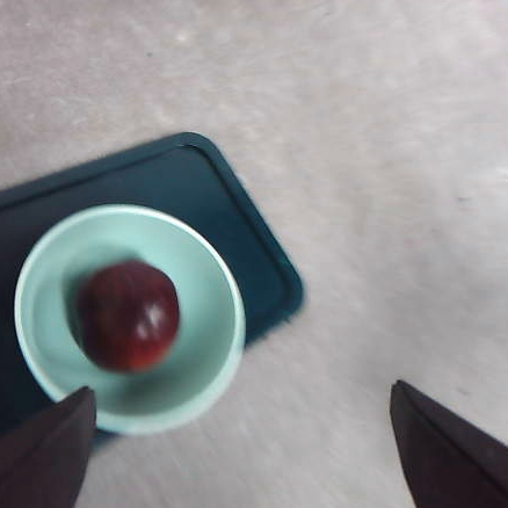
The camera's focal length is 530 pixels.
Question: Distance between end-effector fingertips and the plum? Use a full sentence.
Answer: Measured from the fingertips, the plum is 173 mm away.

